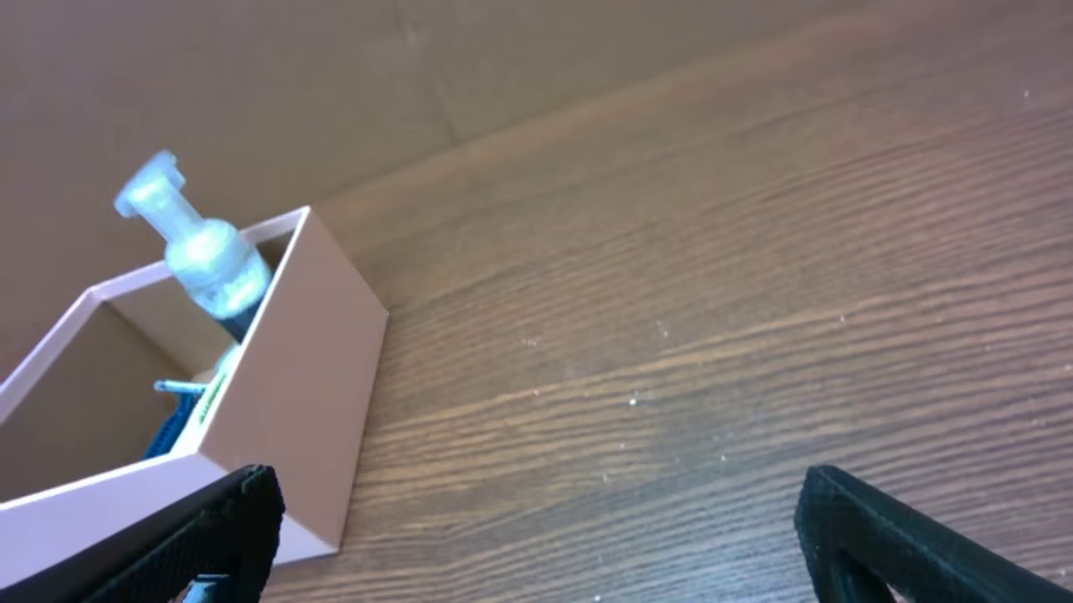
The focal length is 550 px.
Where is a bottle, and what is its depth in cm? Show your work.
Position in the image: (218, 267)
Edge pixels: (172, 270), (226, 223)
Apparent size = sqrt((226 - 172)**2 + (270 - 223)**2) = 72 px
Real size ~ 3.9 cm
Depth = focal length * real size / apparent size = 550 * 3.9 / 72 = 29.8 cm
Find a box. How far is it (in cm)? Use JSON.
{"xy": [84, 411], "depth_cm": 35.8}
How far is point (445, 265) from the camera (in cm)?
44.4
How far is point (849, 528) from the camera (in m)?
0.08
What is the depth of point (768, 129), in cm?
42.1
